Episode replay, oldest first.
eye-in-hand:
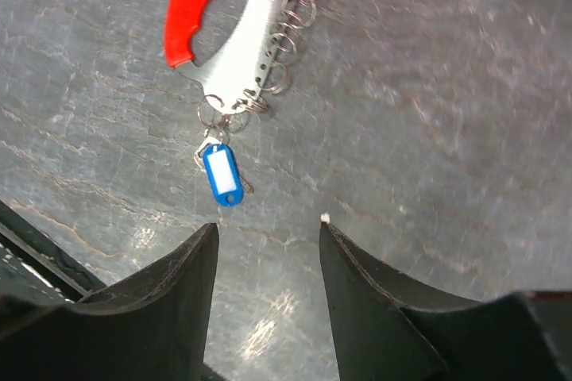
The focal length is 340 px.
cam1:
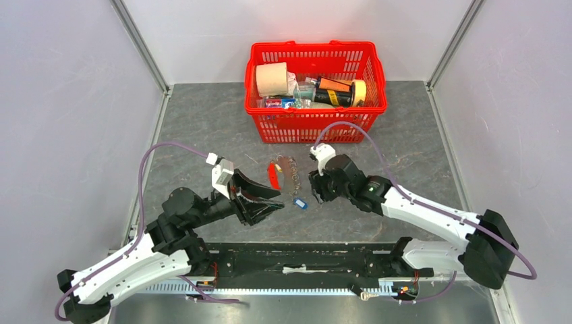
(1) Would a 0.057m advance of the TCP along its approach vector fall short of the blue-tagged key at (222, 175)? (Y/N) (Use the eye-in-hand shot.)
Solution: Y.
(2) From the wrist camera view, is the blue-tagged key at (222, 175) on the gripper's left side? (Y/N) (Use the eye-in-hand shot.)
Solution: Y.
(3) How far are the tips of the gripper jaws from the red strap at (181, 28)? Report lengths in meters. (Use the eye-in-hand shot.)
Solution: 0.183
